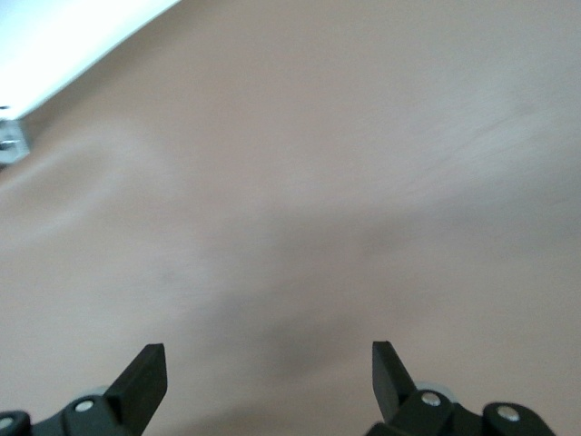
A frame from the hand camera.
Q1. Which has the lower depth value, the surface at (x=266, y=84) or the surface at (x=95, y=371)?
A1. the surface at (x=266, y=84)

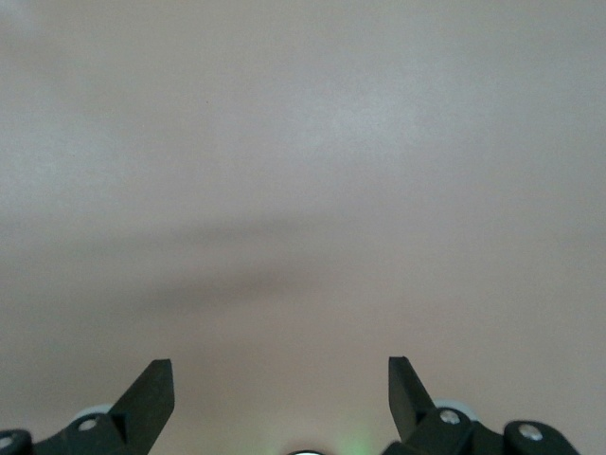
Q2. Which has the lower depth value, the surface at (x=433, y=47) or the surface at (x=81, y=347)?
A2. the surface at (x=433, y=47)

